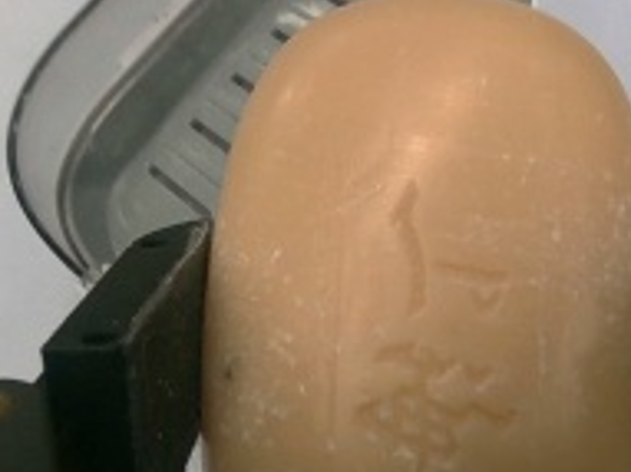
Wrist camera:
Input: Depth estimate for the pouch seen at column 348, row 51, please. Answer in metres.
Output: Not in this picture.
Input: Could you tell me how far apart the grey soap dish seen at column 160, row 110 and the spot at column 467, row 259 really are, in metres?
Output: 0.135m.
Input: I'd like the distance from the camera to the spot at column 622, row 179. Answer in metres.
Output: 0.090m.
